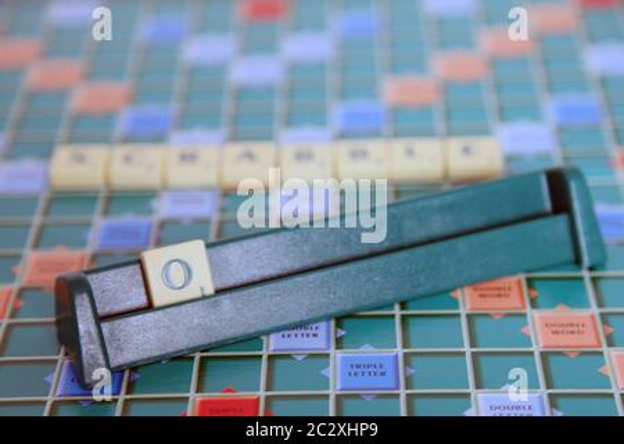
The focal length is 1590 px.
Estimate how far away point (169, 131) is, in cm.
58.2
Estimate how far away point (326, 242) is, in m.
0.495
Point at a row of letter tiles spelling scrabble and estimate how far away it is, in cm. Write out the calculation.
Pixel: (262, 158)
Opposite edges: (50, 171), (499, 158)
Apparent span = √((499 − 50)² + (171 − 158)²) = 449 px
True span ≈ 15.7 cm
Distance = focal length × true span ÷ apparent span = 1590 × 15.7 ÷ 449 = 55.6 cm
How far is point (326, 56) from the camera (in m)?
0.618
